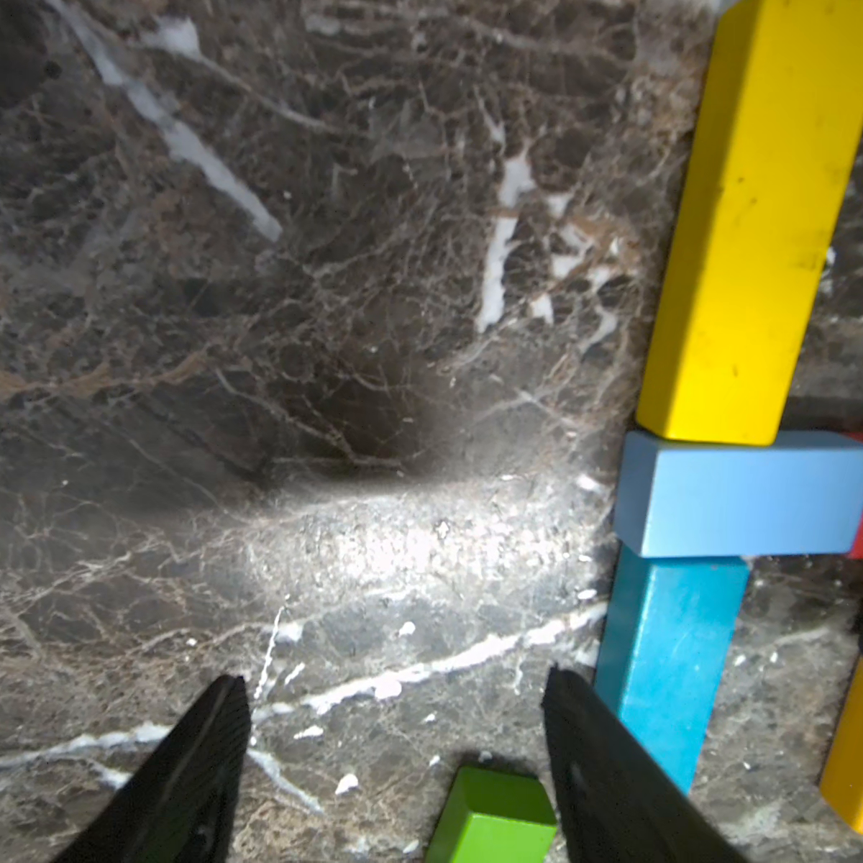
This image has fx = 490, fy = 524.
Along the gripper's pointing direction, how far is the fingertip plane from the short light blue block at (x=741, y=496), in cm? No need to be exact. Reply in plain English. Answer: 4 cm in the pointing direction.
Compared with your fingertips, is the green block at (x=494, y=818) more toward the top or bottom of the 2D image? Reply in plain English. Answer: The green block at (x=494, y=818) is closer to the bottom edge than the fingertips.
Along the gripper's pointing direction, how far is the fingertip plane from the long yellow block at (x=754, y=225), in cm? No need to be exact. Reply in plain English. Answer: 5 cm in the pointing direction.
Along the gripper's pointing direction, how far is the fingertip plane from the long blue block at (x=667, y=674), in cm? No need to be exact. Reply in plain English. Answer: 3 cm in the pointing direction.
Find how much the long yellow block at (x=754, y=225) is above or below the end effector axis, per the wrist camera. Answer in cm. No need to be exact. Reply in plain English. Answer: Approximately 8 cm up.
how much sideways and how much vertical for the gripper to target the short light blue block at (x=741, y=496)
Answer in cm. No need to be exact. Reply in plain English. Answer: It needs 9 cm to the right and 2 cm up.
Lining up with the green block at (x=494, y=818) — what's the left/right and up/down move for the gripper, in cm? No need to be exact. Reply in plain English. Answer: 3 cm to the right and 8 cm down to line up with the green block at (x=494, y=818).
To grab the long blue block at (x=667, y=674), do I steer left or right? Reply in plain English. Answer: The long blue block at (x=667, y=674)? right.
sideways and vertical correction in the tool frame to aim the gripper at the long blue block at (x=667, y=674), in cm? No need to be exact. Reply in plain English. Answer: Aligning the claw with the long blue block at (x=667, y=674) in the end effector's frame takes 8 cm to the right and 3 cm down.
